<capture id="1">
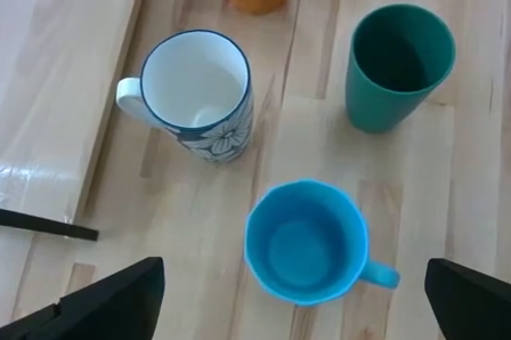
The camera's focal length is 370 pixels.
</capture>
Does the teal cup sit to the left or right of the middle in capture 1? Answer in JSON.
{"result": "right"}
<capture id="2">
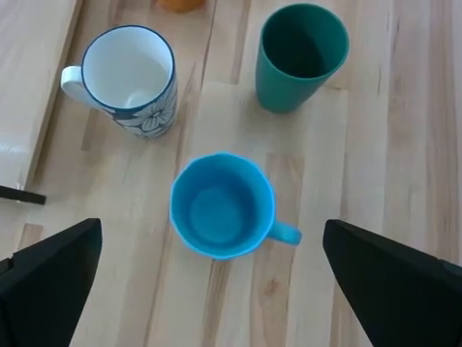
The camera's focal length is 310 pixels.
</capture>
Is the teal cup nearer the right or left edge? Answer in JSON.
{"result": "right"}
